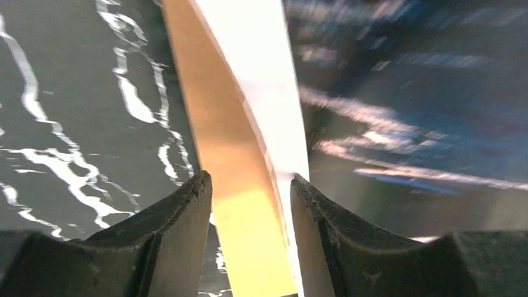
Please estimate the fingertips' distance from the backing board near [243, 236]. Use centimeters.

about 7.5 cm

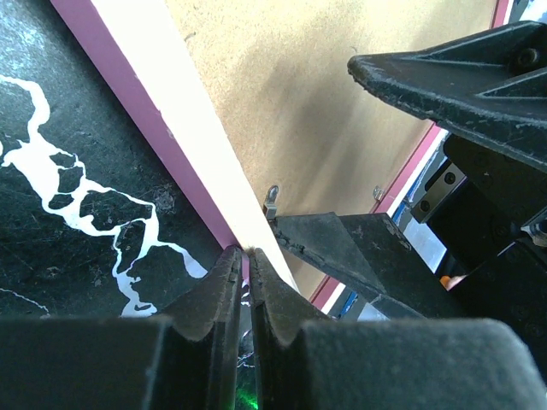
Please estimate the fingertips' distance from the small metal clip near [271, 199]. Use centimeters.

about 2.9 cm

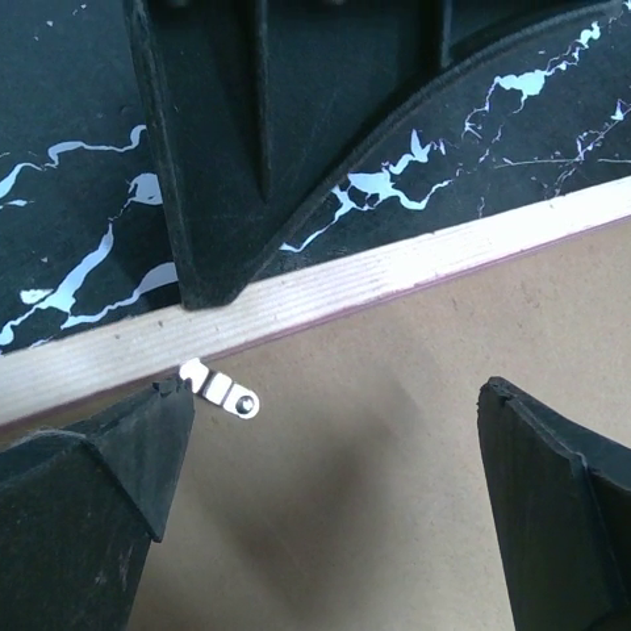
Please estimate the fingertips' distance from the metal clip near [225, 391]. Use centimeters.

about 3.0 cm

